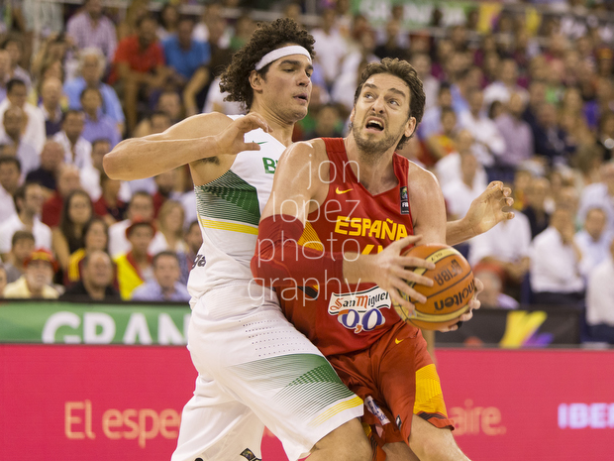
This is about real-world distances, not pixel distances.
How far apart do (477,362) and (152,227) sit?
4.53 metres

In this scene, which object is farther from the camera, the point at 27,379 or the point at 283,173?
the point at 27,379

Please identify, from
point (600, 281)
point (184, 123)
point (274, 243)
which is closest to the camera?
point (274, 243)

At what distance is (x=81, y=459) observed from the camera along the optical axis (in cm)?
1012

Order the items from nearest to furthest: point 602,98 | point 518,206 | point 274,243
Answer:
point 274,243 < point 518,206 < point 602,98

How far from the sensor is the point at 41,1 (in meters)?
20.9

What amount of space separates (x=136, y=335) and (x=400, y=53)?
43.8 feet

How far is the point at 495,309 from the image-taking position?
1362cm

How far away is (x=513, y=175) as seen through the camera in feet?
73.8

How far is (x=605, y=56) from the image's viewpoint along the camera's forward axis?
2962 cm

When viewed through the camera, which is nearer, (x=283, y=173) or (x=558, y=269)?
(x=283, y=173)

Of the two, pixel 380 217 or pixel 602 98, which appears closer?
pixel 380 217

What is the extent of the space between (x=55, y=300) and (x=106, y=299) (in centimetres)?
43

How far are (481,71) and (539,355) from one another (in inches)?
618

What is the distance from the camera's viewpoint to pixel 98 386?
10364mm

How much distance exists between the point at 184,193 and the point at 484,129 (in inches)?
297

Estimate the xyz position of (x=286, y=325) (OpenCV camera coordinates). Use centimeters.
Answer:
(-10, 46, 728)

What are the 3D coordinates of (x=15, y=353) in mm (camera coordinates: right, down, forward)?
(-1957, 824, 10020)

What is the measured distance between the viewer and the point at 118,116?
63.8 feet

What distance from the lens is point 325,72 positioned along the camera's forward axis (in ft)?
78.4

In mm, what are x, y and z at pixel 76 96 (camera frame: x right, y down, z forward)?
(-2941, -1708, 19072)

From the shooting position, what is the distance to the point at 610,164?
22.9 meters

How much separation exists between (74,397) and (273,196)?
160 inches
